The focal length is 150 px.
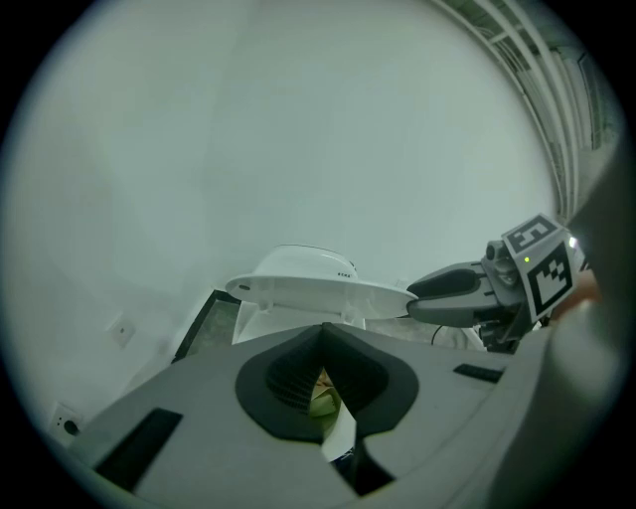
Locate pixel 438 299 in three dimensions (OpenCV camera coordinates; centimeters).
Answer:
(12.6, 4.8, 12.8)

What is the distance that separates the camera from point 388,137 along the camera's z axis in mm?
525

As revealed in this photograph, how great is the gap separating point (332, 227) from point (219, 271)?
692mm

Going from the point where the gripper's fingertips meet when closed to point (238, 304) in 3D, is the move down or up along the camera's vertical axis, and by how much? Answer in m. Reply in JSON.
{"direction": "down", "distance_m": 0.283}

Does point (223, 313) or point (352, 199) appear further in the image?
point (223, 313)

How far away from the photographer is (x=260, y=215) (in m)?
0.659

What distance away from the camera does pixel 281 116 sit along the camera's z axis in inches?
18.51

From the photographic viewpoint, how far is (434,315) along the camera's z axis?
0.120 m

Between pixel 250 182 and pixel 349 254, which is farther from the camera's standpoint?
pixel 349 254

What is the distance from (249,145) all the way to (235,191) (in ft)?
0.691

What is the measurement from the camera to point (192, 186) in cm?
49.5

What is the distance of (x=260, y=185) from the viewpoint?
0.600 m

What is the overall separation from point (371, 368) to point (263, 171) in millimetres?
706

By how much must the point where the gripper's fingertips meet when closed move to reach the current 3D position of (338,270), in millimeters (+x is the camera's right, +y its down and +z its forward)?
(58, 2, 369)

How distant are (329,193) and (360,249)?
328 mm

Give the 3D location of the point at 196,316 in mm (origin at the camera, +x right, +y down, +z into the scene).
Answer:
(-638, 330, 624)

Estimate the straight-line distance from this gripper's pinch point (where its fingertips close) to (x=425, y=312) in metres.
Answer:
0.103

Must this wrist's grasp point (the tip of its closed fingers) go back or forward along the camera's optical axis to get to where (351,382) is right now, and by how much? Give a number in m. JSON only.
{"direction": "back", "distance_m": 0.037}

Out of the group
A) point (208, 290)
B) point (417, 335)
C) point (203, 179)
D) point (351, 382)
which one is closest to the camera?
point (351, 382)

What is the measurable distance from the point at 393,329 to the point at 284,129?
1370 millimetres

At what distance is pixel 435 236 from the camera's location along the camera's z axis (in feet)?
2.505

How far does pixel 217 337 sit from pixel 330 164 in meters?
1.029

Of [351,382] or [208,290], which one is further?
[208,290]

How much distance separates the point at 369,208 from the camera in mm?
676

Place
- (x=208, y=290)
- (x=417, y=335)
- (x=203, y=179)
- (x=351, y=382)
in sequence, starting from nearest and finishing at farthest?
(x=351, y=382)
(x=203, y=179)
(x=208, y=290)
(x=417, y=335)

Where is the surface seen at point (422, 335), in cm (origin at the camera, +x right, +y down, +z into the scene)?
(82.9, 64.7, 95.4)

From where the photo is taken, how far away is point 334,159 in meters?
0.570
